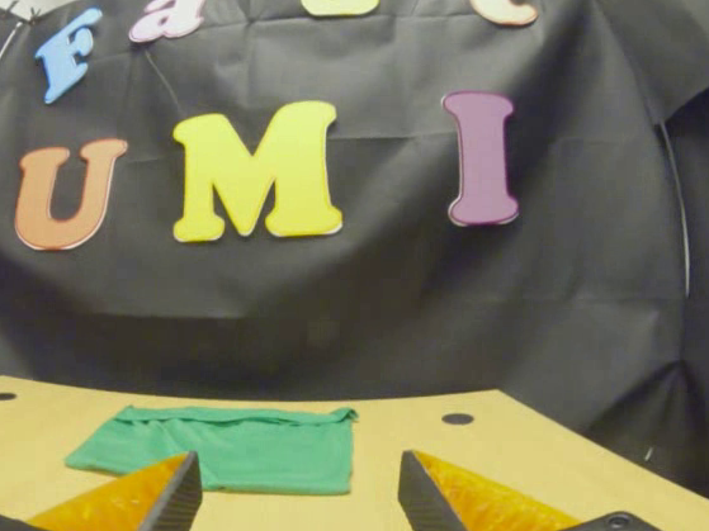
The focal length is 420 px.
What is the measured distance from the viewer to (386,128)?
0.776 meters

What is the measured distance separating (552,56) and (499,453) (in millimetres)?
922

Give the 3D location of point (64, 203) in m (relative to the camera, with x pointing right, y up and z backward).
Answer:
(-0.658, 0.172, -0.743)

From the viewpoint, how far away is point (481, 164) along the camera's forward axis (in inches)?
29.58

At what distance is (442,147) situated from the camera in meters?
0.755

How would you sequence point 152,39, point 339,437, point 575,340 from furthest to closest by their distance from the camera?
point 152,39 > point 575,340 > point 339,437

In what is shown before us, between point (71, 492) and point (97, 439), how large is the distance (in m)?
0.150

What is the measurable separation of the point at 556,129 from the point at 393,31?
0.444m

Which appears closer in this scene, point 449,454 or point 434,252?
point 449,454

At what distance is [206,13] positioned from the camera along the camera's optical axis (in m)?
0.804

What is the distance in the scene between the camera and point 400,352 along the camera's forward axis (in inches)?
30.83

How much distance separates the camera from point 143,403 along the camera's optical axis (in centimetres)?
64.3

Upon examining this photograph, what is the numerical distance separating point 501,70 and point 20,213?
3.865ft

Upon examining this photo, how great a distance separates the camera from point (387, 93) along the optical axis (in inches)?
30.80

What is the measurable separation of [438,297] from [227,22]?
0.894m

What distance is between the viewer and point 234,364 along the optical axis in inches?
30.18

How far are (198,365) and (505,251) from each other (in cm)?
67.3

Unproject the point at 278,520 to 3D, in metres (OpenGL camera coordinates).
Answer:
(-0.068, -0.292, -0.327)

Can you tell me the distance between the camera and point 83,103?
30.60 inches

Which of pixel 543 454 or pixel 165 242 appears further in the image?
pixel 165 242

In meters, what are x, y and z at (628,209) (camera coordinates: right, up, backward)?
(0.588, 0.138, -0.705)

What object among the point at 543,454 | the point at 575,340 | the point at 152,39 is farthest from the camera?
the point at 152,39
